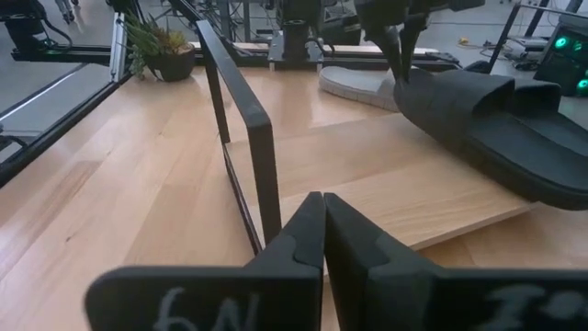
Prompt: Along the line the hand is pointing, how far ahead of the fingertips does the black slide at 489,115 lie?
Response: Approximately 22.8cm.

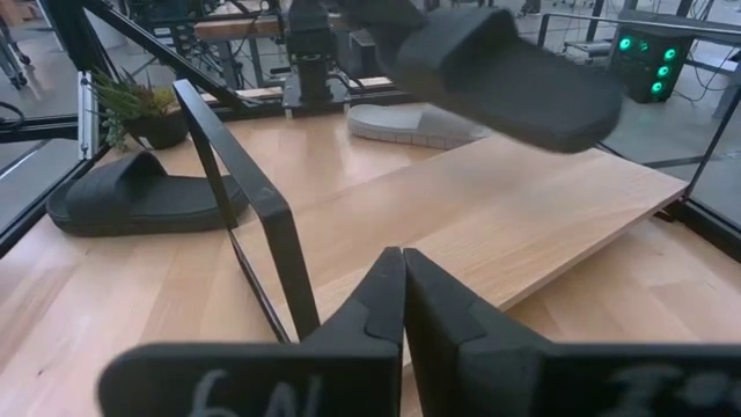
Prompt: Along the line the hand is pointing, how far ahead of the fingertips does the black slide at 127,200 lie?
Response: Approximately 28.6cm.

